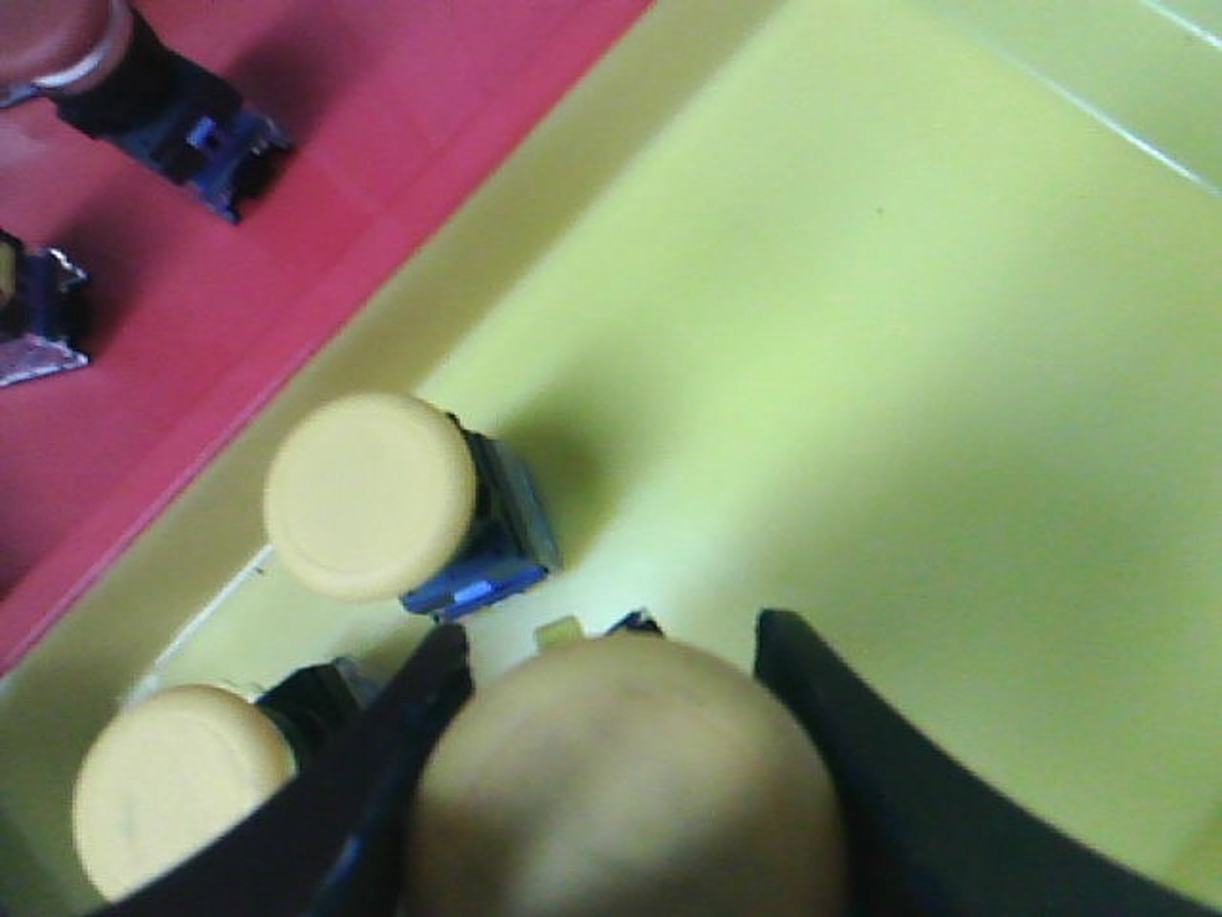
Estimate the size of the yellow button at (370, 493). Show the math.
True size ≈ 3.7 cm
Edge pixels: (356, 601), (383, 394)
Size in the image = √((383 - 356)² + (601 - 394)²) = 209 px
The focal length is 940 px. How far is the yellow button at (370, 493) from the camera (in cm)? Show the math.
Depth = focal length · true size / size in the image = 940 · 3.7 / 209 = 16.6 cm
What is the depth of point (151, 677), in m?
0.246
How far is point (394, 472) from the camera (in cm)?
16.5
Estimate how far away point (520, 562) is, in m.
0.202
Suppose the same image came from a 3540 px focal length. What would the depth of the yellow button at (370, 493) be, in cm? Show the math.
Depth = focal length · true size / size in the image = 3540 · 3.7 / 209 = 62.7 cm
